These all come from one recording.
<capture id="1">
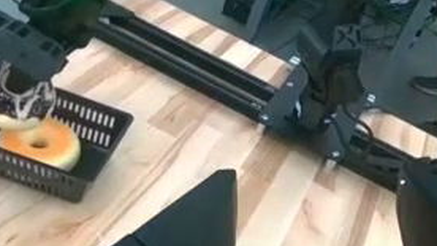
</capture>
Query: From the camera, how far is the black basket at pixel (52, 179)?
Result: around 52.0 centimetres
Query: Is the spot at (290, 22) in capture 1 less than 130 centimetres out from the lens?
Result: nope
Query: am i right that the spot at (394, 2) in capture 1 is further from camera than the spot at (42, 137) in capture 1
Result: yep
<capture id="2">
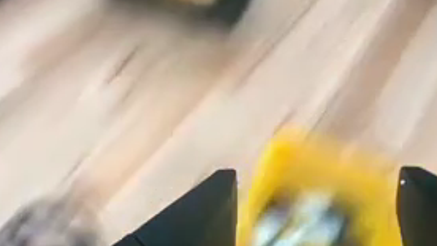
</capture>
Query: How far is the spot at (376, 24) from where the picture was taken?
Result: around 55.3 centimetres
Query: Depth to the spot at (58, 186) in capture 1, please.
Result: around 52.6 centimetres
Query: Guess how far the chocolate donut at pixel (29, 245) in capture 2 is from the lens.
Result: around 35.9 centimetres
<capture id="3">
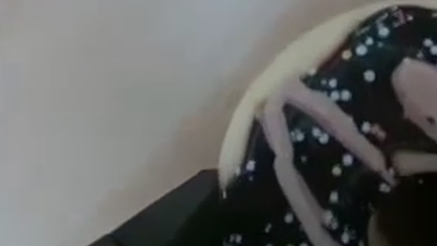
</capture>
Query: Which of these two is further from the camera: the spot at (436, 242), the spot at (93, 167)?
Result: the spot at (93, 167)
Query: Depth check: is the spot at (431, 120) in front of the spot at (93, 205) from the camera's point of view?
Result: yep
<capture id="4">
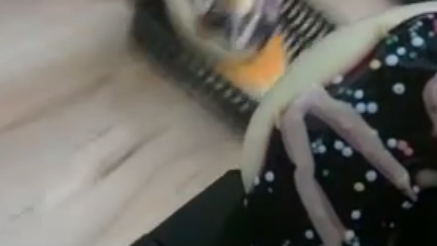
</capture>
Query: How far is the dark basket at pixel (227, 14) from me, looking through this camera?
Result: around 32.0 centimetres
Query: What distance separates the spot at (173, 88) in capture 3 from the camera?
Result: around 11.8 centimetres
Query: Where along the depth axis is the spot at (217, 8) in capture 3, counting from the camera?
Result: around 11.3 centimetres
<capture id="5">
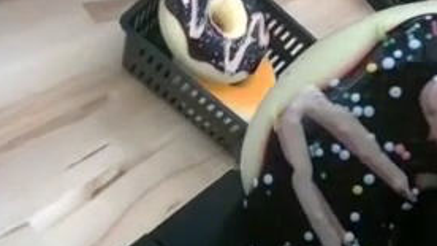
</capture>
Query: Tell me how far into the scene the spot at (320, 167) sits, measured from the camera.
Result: around 8.1 centimetres
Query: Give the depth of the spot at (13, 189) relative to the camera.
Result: around 30.1 centimetres
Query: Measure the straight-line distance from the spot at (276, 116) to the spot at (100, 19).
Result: around 31.6 centimetres
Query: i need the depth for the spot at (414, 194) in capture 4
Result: around 8.1 centimetres
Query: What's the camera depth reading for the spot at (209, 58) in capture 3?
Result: around 11.6 centimetres
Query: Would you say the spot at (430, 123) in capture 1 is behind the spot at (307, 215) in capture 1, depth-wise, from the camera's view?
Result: yep
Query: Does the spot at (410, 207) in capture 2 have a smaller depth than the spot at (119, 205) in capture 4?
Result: yep
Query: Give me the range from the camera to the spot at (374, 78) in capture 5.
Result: around 7.7 centimetres
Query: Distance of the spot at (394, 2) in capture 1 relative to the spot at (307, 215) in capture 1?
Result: around 296.0 centimetres
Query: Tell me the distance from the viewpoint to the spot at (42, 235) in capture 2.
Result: around 36.6 centimetres
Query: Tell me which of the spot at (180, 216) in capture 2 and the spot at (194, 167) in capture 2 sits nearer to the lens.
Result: the spot at (180, 216) in capture 2
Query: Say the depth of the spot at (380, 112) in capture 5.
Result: around 7.7 centimetres
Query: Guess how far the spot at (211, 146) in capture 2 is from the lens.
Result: around 44.5 centimetres
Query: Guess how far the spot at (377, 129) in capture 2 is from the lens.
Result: around 47.0 centimetres
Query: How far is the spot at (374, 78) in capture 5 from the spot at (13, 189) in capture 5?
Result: around 26.6 centimetres
